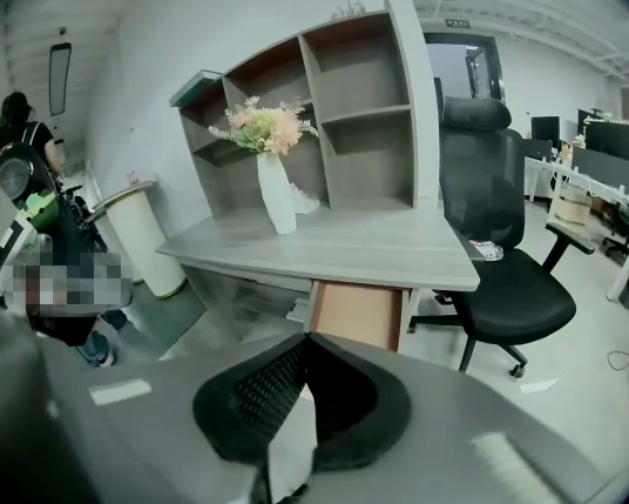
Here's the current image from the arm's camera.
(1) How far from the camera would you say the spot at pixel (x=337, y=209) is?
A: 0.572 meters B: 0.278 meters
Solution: A
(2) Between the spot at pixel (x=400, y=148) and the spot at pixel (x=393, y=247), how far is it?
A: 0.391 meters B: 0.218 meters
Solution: A
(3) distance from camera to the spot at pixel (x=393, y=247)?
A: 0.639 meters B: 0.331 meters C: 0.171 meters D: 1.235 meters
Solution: B
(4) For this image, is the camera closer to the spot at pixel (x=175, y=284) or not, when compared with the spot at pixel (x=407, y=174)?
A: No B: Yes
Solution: A
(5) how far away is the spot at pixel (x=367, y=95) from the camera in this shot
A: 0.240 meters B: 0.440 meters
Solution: B
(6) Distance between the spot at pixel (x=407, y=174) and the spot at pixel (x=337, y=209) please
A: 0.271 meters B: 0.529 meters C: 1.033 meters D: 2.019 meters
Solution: A
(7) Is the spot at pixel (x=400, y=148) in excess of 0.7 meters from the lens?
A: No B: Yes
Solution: A
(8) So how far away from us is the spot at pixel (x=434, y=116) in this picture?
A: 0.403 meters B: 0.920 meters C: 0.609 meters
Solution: A
